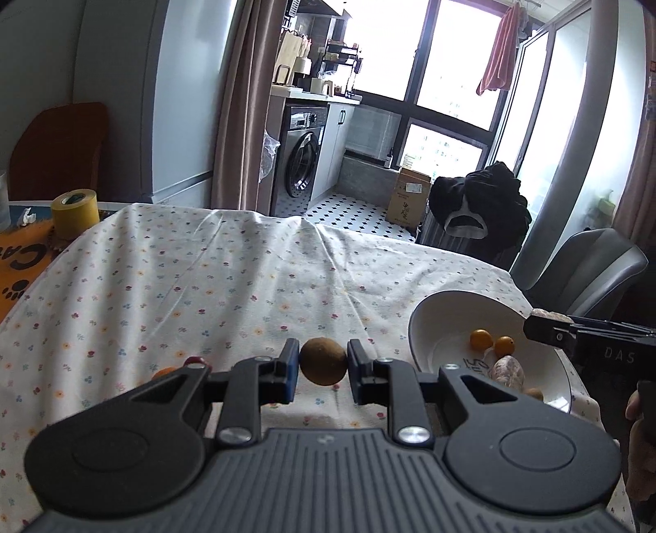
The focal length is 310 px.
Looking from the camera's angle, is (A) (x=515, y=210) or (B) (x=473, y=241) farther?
(B) (x=473, y=241)

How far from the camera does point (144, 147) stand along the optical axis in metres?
0.749

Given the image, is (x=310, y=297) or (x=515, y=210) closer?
(x=310, y=297)

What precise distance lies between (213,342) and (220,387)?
0.185 meters

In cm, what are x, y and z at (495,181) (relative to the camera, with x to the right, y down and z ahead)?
(70.3, -38.2, 107.9)

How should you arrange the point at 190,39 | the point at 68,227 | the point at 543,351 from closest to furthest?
the point at 543,351
the point at 68,227
the point at 190,39

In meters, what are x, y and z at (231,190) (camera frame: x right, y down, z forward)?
(-0.382, -0.338, 1.176)

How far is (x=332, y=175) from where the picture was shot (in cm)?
257.5

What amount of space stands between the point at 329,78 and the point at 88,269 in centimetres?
271.1

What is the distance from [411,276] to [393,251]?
69mm

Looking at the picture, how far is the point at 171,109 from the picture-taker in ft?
2.469

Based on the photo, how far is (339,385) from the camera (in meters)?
0.253

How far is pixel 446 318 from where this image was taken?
1.074 feet

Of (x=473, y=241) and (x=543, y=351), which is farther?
(x=473, y=241)

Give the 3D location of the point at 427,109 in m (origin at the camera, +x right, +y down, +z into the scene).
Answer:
(0.911, -1.456, 2.324)

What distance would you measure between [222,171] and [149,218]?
0.784m

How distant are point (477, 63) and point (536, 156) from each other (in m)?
1.265

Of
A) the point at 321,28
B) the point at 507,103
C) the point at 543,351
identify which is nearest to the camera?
the point at 543,351

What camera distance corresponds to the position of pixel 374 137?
8.646 ft

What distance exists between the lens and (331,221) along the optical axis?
229.1 centimetres

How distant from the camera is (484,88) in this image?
160.8 centimetres

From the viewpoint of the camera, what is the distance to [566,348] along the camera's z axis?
0.478 feet

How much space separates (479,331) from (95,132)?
3.593 ft
